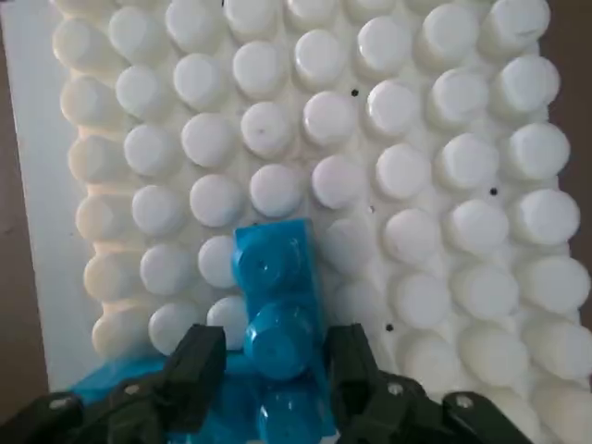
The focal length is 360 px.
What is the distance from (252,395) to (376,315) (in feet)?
0.226

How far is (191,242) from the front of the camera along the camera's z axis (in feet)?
0.605

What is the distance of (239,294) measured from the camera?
185 mm

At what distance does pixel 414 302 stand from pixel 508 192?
0.227 ft

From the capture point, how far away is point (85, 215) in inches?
7.33

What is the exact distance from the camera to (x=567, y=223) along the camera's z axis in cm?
16.4

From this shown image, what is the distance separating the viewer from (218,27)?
18.5 centimetres

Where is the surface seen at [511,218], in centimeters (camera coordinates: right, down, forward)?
(10.1, -0.3, 16.9)

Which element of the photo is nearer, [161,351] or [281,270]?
[281,270]

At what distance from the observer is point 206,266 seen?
0.589 feet

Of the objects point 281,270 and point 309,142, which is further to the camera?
point 309,142

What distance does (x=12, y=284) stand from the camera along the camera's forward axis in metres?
0.225

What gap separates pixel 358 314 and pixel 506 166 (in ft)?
0.330

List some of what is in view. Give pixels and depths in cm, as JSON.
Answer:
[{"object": "blue block", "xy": [276, 288], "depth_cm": 14.3}]

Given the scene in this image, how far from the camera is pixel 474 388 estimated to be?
0.572 ft

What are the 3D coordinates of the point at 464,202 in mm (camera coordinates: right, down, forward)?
(80, -11, 171)
